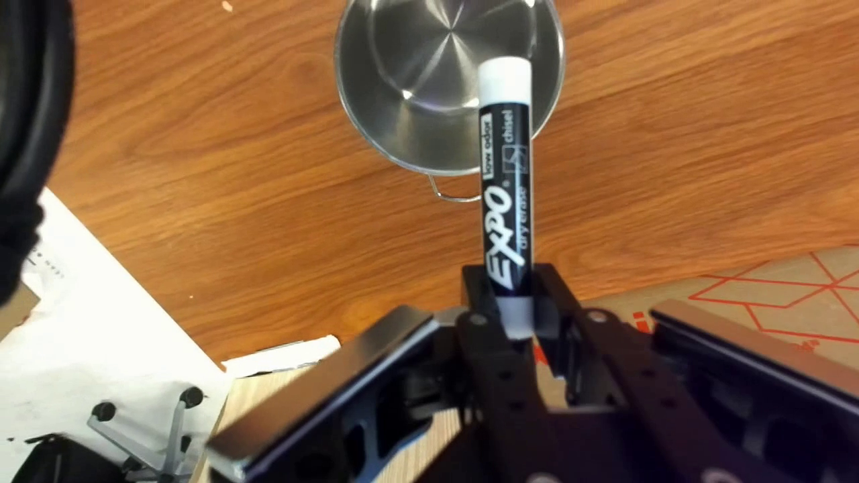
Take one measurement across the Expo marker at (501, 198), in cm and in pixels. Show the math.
True size ≈ 1.6 cm
Edges: (481, 199), (531, 198)
Size in pixels = √((531 - 481)² + (199 - 198)²) = 50 px
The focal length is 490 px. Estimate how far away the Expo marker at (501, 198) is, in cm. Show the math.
Distance from the camera = focal length · true size / size in pixels = 490 · 1.6 / 50 = 15.7 cm
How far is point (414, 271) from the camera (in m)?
0.378
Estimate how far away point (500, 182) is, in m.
0.157
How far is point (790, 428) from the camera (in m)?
0.097
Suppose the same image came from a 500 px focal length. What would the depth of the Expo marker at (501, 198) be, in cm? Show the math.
Distance from the camera = focal length · true size / size in pixels = 500 · 1.6 / 50 = 16.0 cm
